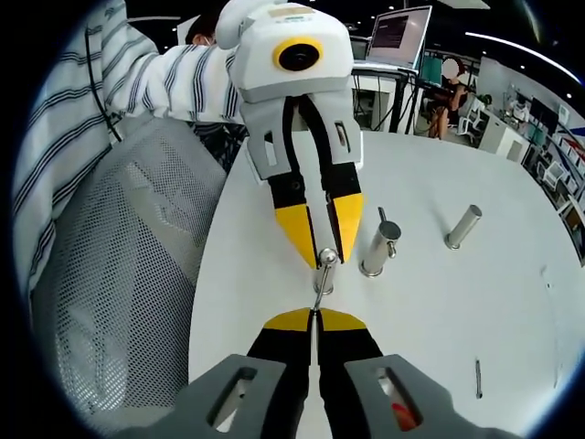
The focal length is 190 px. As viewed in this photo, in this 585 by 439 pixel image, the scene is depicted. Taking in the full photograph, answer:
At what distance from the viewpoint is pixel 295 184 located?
0.399ft

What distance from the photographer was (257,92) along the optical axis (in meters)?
0.10

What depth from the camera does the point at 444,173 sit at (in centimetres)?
31.1

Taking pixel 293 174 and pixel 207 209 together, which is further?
pixel 207 209

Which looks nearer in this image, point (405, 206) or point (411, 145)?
point (405, 206)

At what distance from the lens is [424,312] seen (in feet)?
0.51

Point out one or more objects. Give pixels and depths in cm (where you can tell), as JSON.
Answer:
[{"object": "loose cotter pin", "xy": [477, 377]}, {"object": "thin cotter pin", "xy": [320, 292]}, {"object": "mesh chair", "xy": [120, 275]}, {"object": "short metal pin", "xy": [326, 263], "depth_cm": 13.0}]

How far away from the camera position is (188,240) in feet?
0.75

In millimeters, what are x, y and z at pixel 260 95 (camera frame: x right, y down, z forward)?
(-30, -87, 108)

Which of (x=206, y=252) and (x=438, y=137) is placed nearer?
(x=206, y=252)

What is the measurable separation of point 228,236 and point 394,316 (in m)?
0.21

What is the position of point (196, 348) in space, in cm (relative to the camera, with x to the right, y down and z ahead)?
(-10.4, 12.0, 13.7)

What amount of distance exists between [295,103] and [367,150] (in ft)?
0.86

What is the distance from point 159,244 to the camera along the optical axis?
18.7 centimetres

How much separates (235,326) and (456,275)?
0.25m

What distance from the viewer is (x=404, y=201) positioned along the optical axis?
257mm

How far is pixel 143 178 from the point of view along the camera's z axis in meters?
0.18

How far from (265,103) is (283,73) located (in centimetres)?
3.2
